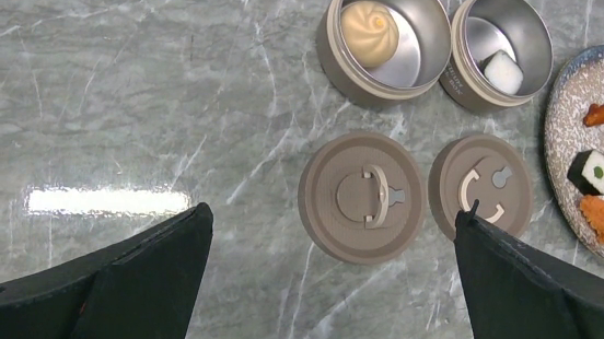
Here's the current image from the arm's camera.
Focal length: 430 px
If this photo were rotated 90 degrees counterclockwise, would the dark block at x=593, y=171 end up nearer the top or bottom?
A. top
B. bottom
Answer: A
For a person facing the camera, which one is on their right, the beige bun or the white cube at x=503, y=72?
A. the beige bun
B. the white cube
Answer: A
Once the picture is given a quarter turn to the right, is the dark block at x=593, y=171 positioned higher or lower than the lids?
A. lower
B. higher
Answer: A
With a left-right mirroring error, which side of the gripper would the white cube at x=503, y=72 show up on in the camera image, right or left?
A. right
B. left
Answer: B
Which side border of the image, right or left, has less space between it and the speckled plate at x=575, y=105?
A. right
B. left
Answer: A
